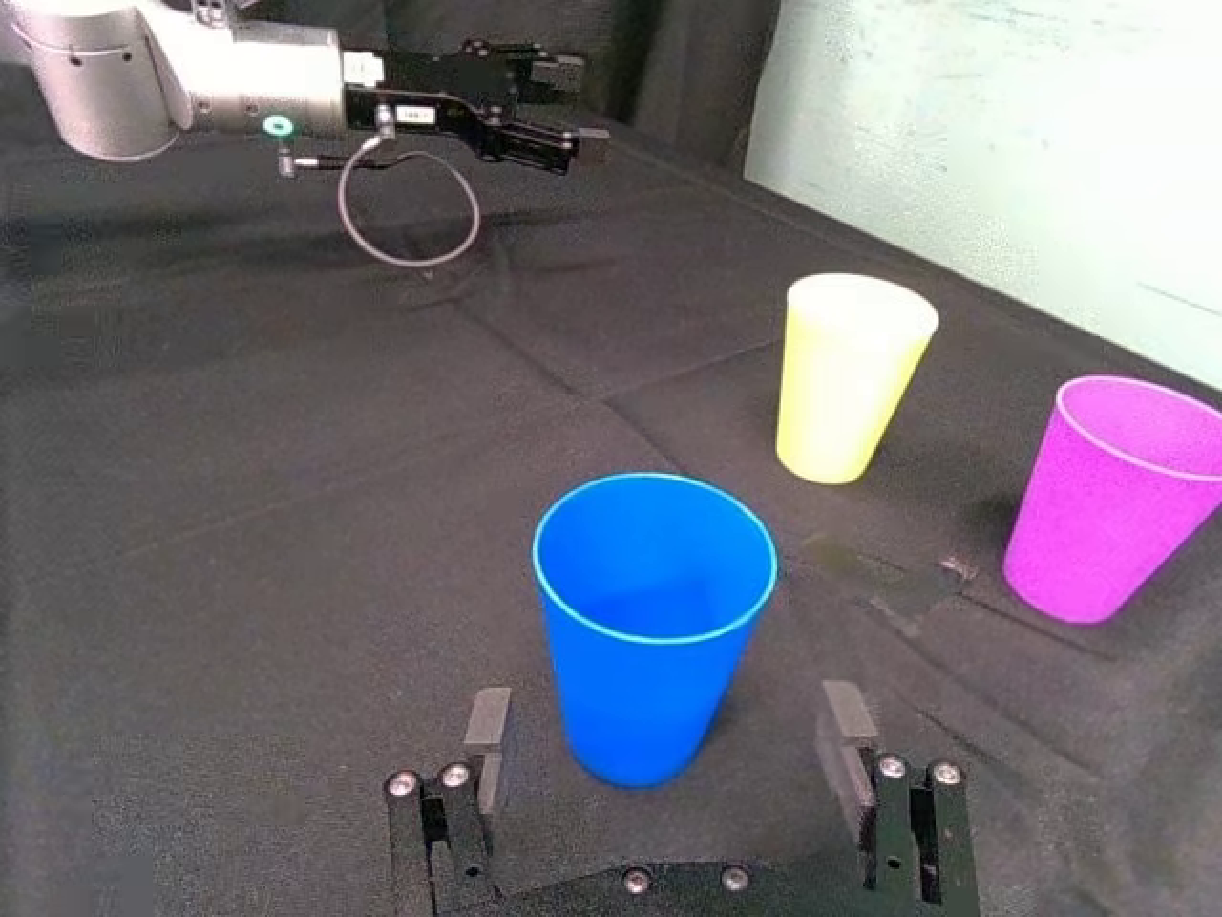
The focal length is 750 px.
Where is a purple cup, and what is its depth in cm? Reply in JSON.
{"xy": [1121, 493], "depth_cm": 25.1}
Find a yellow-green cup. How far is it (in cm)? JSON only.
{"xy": [854, 371], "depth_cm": 30.7}
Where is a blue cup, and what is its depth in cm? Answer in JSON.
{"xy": [653, 623], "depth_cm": 25.1}
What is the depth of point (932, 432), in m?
0.395
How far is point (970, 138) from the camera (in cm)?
79.2
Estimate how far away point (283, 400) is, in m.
0.383
